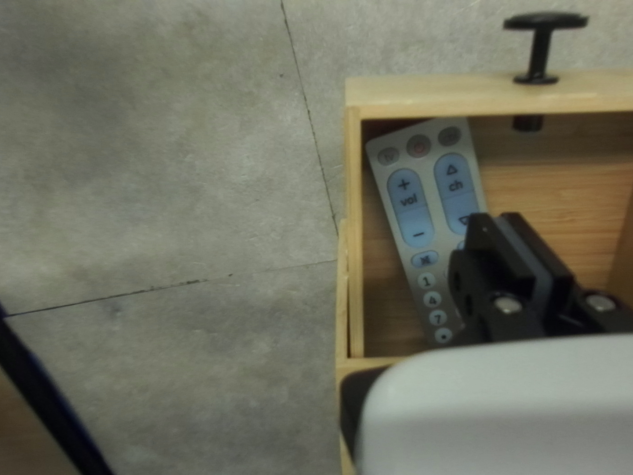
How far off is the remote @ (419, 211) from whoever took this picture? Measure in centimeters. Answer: The camera is separated from the remote @ (419, 211) by 23.6 centimeters.
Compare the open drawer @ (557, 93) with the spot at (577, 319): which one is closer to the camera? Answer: The nearer to the camera, of the open drawer @ (557, 93) and the spot at (577, 319), is the spot at (577, 319).
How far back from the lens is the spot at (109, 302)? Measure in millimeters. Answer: The depth of the spot at (109, 302) is 420 millimeters.
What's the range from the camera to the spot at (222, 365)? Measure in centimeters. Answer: The distance between the lens and the spot at (222, 365) is 45.1 centimeters.
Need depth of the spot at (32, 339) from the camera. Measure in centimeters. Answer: From the lens, the spot at (32, 339) is about 44.9 centimeters away.
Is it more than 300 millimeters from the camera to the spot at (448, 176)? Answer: No
